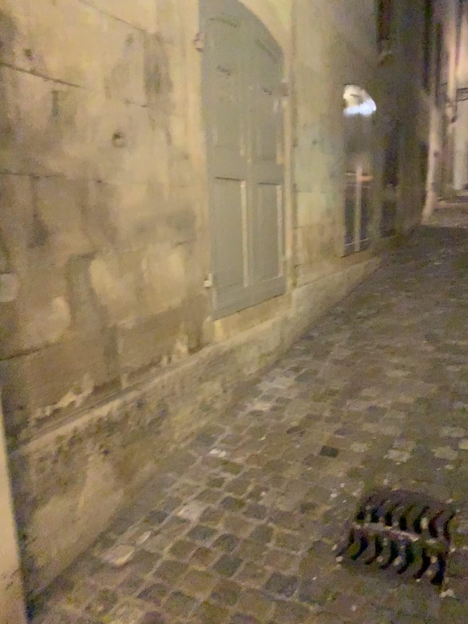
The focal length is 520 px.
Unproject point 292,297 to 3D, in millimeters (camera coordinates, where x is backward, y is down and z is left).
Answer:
(-3977, -60, -459)

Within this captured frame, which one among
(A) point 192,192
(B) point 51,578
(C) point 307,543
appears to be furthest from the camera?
(A) point 192,192

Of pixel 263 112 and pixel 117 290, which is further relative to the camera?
pixel 263 112

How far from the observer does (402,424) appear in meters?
2.76

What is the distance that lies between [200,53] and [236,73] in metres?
0.42

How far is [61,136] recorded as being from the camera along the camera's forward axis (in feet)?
5.92

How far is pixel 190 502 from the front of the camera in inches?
86.7

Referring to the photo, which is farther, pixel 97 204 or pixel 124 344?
pixel 124 344

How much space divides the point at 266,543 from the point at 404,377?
5.72 feet

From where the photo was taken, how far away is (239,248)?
3129 mm

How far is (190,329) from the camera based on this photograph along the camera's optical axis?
2.66 m

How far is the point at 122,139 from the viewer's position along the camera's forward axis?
2.10 meters

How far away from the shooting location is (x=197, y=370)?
2.73 m

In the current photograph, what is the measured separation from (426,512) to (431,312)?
2777 millimetres

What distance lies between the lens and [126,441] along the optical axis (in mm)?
2207

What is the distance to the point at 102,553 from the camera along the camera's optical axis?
6.40 ft

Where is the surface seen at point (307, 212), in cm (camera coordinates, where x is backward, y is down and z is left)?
(-423, -76, -61)

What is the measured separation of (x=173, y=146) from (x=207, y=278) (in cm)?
71

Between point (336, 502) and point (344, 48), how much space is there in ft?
13.6

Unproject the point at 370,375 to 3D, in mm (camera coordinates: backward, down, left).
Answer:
(-3383, 460, -902)

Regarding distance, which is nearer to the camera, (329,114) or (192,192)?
(192,192)

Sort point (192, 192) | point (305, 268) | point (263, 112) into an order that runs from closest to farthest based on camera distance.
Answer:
point (192, 192) → point (263, 112) → point (305, 268)

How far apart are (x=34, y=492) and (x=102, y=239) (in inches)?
37.5
